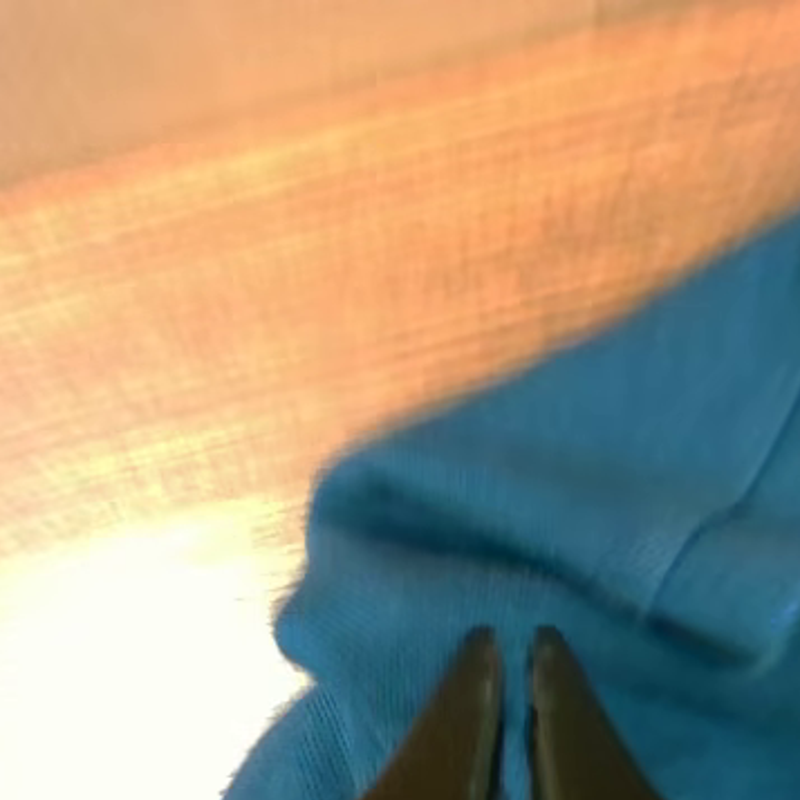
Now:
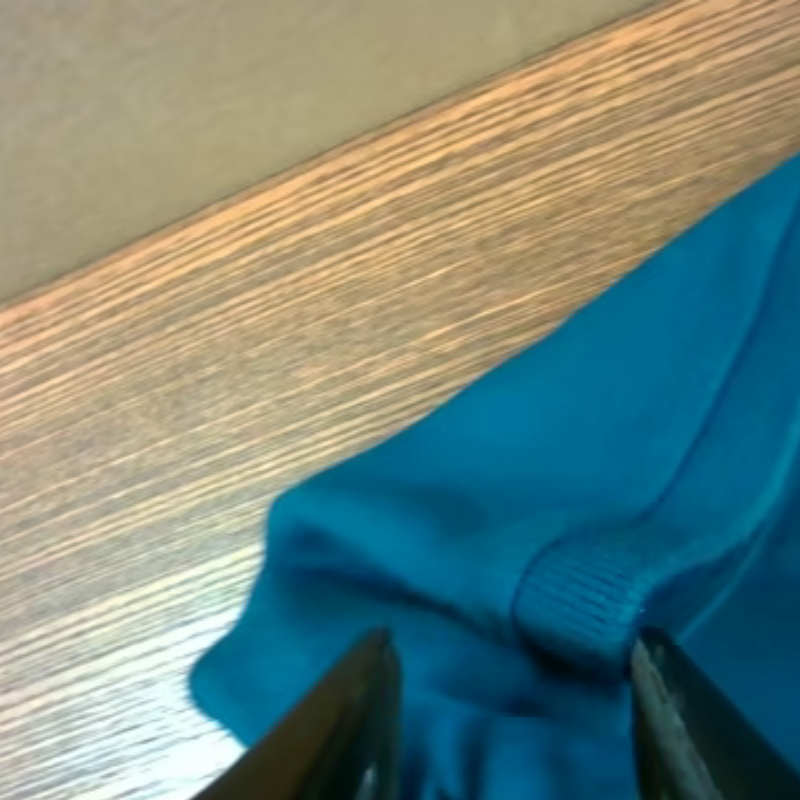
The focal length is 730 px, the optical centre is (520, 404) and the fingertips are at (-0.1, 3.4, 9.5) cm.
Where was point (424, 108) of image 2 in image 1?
[489, 58]
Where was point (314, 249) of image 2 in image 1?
[366, 202]
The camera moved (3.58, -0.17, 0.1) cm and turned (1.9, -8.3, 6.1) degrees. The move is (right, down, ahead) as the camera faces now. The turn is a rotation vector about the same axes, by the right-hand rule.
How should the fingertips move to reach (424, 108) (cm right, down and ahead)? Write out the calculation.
In image 1: (489, 58)
Lens distortion: small
Without the rotation = (489, 58) rotated by (-1.9, 8.3, -6.1) degrees = (560, 87)
Shift in x = 560 - 424 = 136 px
Pixels from centre = 560 - 520 = 40 px
Depth = (focal length * move right - pixels from centre * move ahead) / shift = (730 * 3.58 - 40 * 0.1) / 136 = (2613.4 - 4) / 136 = 2609.4 / 136 = 19.2 cm
Right of the camera = (x - centre x) * depth / focal length = (424 - 520) * 19.2 / 730 = -2.5 cm
Down from the camera = (y - centre y) * depth / focal length = (108 - 404) * 19.2 / 730 = -7.8 cm
Offset = (right, down, depth) - fingertips = (-2.5, -7.8, 19.2) - (-0.1, 3.4, 9.5) = (-2.4, -11.2, 9.7) cm
Between the fingers? no
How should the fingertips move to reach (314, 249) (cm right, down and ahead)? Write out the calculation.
In image 1: (366, 202)
Lens distortion: small
Without the rotation = (366, 202) rotated by (-1.9, 8.3, -6.1) degrees = (456, 243)
Shift in x = 456 - 314 = 142 px
Pixels from centre = 456 - 520 = -64 px
Depth = (focal length * move right - pixels from centre * move ahead) / shift = (730 * 3.58 - (-64) * 0.1) / 142 = (2613.4 - (-6.4)) / 142 = 2619.8 / 142 = 18.4 cm
Right of the camera = (x - centre x) * depth / focal length = (314 - 520) * 18.4 / 730 = -5.2 cm
Down from the camera = (y - centre y) * depth / focal length = (249 - 404) * 18.4 / 730 = -3.9 cm
Offset = (right, down, depth) - fingertips = (-5.2, -3.9, 18.4) - (-0.1, 3.4, 9.5) = (-5.1, -7.3, 8.9) cm
Between the fingers? no
